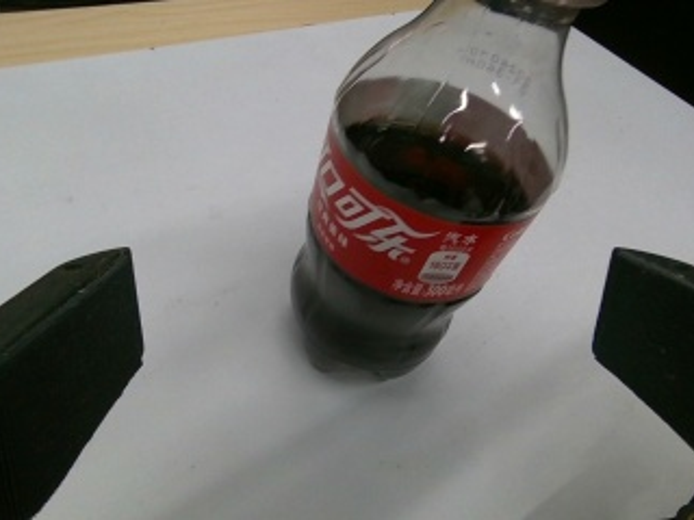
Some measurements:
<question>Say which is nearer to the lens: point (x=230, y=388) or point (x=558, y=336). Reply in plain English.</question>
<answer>Point (x=230, y=388) sits closer.</answer>
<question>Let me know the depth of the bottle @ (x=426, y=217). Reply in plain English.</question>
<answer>The camera is 111 mm from the bottle @ (x=426, y=217).</answer>
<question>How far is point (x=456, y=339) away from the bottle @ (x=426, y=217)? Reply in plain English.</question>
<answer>About 108 mm apart.</answer>
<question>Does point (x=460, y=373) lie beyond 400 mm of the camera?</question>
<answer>No</answer>
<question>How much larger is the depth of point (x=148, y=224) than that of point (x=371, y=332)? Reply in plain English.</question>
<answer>That's about 53 mm.</answer>
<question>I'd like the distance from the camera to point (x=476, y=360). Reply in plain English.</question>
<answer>201 mm, roughly.</answer>
